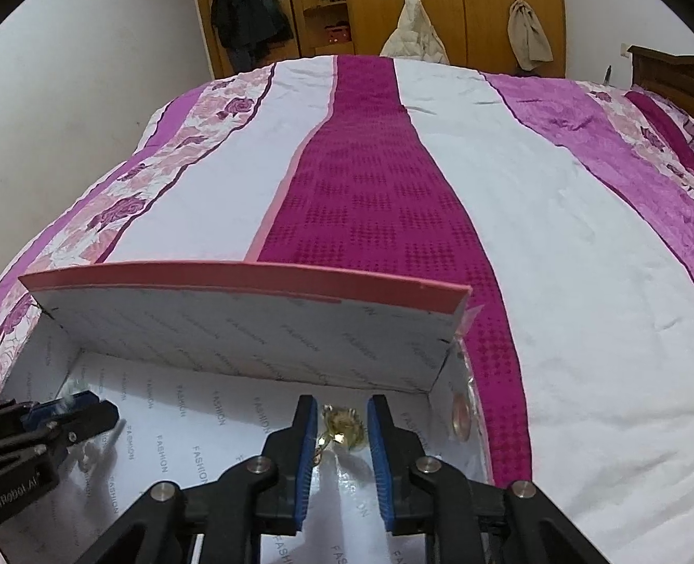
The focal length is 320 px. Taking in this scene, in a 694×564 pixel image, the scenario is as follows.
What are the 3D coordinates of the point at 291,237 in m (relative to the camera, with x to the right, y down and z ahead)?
(-0.045, -0.038, 0.261)

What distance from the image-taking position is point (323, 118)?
25.15 inches

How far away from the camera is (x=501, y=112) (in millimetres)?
635

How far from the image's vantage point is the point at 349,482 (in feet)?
0.392

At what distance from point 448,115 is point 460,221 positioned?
0.504m

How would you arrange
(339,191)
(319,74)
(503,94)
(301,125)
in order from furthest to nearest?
(319,74) → (503,94) → (301,125) → (339,191)

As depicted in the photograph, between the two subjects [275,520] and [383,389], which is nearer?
[275,520]

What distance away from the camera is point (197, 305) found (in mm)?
126

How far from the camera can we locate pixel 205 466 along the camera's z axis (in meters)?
0.126

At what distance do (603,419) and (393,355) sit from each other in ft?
0.403

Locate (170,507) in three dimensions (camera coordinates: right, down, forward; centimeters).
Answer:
(-4.1, 5.0, 5.1)

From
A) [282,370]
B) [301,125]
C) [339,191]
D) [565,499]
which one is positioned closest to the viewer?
[565,499]

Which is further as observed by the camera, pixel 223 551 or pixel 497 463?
pixel 497 463

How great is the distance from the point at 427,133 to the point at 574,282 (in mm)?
387

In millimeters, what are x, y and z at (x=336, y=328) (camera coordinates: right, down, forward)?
(-4, 17, 119)

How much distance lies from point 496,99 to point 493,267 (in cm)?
73.1

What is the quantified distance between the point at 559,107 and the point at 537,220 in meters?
0.716

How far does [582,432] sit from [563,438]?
0.013 m

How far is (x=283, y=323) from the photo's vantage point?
12.4 centimetres

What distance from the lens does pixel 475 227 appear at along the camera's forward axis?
25.1 centimetres

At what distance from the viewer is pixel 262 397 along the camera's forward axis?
0.510ft

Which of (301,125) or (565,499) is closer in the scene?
(565,499)

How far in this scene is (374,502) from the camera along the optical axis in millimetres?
112
